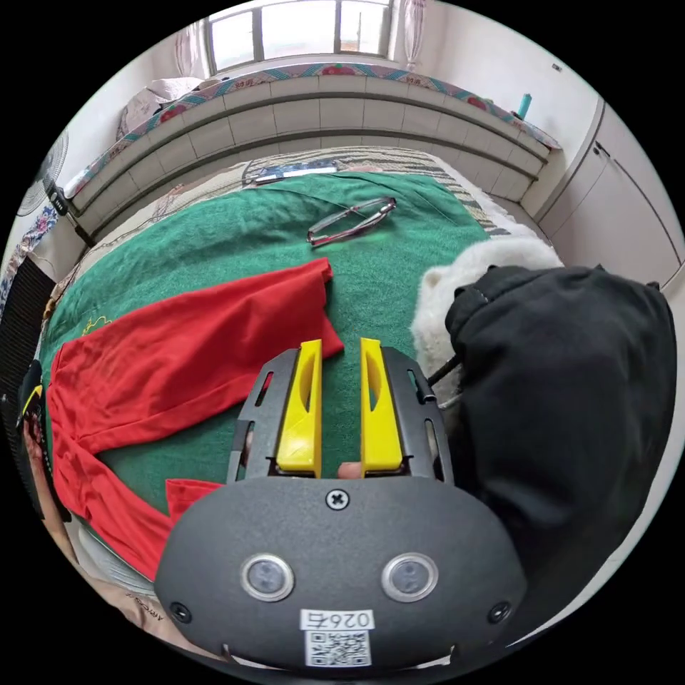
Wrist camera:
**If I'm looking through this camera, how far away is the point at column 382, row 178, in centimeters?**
29.5

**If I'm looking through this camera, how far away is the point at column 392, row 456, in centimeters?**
6.1

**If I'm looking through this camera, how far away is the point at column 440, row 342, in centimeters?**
14.4

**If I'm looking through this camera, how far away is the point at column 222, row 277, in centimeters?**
24.2

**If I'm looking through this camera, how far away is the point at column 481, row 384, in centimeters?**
7.7

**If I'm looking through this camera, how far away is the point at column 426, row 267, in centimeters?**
23.9

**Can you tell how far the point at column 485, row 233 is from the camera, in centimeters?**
26.5

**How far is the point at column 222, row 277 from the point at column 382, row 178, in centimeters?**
32.9

